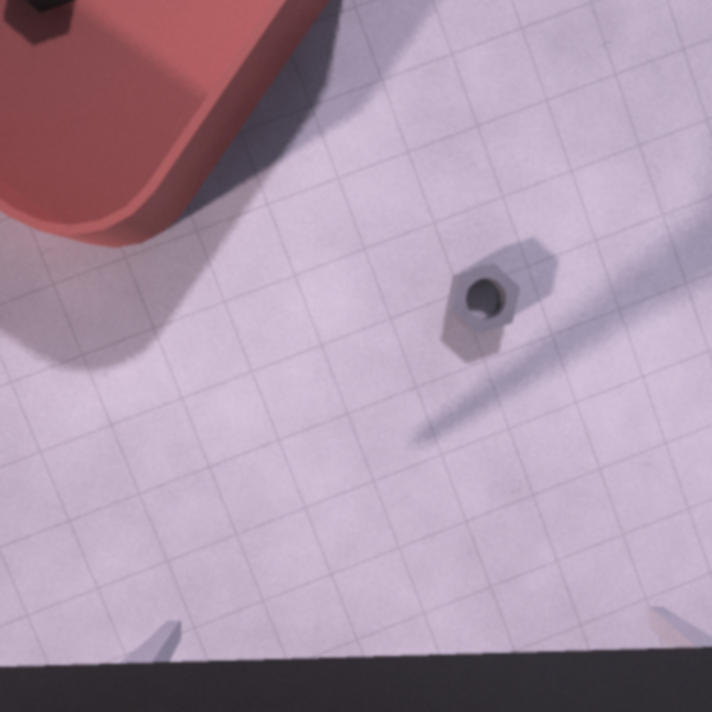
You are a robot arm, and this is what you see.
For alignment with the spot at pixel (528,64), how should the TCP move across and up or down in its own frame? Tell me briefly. Approximately 0.033 m right and 0.131 m up.
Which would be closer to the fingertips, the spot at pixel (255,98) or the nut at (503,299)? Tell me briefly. The nut at (503,299) is the closer one.
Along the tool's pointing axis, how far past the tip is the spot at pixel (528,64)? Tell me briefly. The spot at pixel (528,64): 0.039 m.
